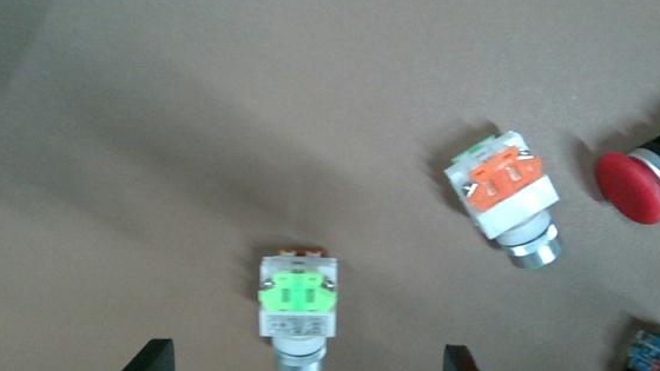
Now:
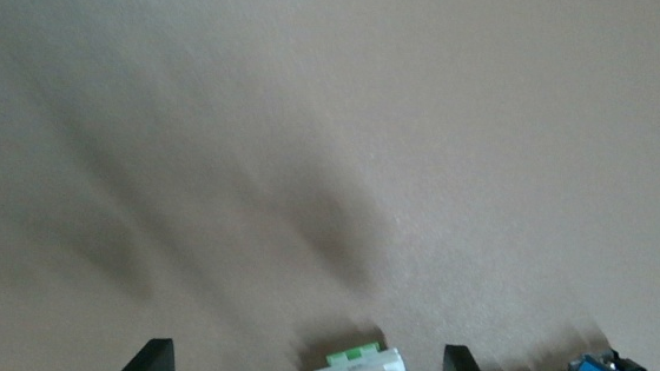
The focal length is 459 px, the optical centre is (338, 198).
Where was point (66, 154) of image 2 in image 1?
[196, 48]
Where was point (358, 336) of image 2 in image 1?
[474, 133]
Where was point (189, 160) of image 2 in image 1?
[289, 21]
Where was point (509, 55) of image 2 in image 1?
out of view
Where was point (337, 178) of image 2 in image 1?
out of view
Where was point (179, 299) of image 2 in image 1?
[317, 142]
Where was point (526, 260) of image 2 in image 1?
[617, 17]
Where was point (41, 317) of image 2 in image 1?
[220, 185]
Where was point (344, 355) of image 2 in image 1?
[466, 152]
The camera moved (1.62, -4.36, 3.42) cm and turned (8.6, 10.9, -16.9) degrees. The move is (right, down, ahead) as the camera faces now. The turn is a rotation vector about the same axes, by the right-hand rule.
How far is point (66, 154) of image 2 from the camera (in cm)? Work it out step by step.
Same point in image 1: (196, 48)
Lens distortion: small
Corrected for the turn = (196, 48) rotated by (-8.6, -10.9, 16.9) degrees = (146, 65)
Shift in y = 65 - 154 = -89 px
Pixels from centre = 65 - 198 = -133 px
Depth = (focal length * move down - pixels from centre * move ahead) / shift = (459 * (-4.36) - (-133) * 3.42) / (-89) = (-2001.24 - (-454.86)) / (-89) = -1546.38 / (-89) = 17.4 cm
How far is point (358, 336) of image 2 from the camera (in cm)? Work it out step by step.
Same point in image 1: (474, 133)
Lens distortion: small
Corrected for the turn = (474, 133) rotated by (-8.6, -10.9, 16.9) degrees = (386, 231)
Shift in y = 231 - 336 = -105 px
Pixels from centre = 231 - 198 = 33 px
Depth = (focal length * move down - pixels from centre * move ahead) / shift = (459 * (-4.36) - 33 * 3.42) / (-105) = (-2001.24 - 112.86) / (-105) = -2114.1 / (-105) = 20.1 cm
